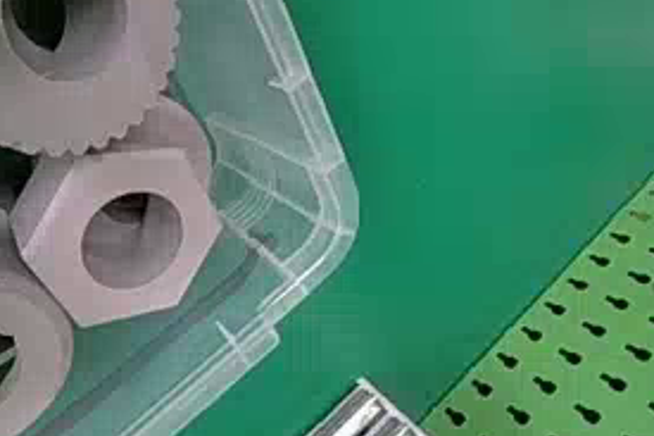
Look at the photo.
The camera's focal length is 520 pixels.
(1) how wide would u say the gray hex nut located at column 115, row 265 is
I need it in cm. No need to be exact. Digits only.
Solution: 10
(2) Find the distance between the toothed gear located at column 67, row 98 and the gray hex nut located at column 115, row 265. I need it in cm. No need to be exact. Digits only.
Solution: 11
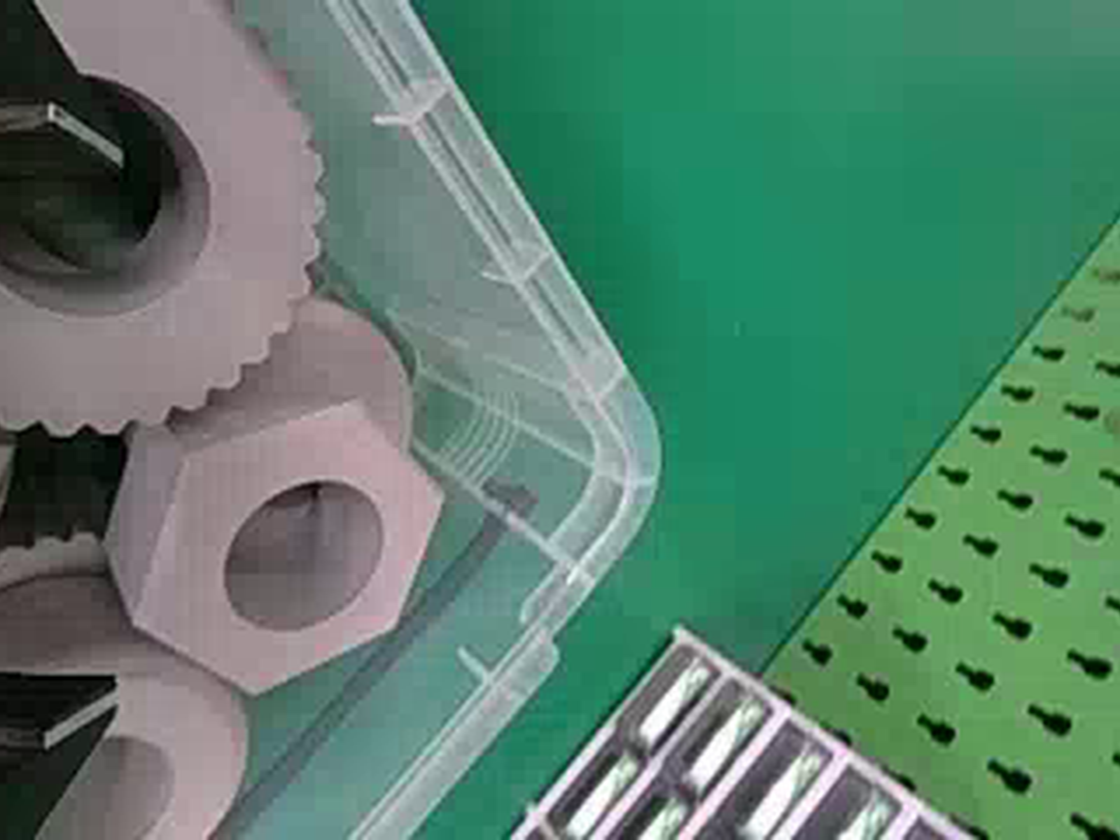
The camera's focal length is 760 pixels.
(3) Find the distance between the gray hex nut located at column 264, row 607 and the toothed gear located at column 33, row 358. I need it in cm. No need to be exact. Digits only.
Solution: 11
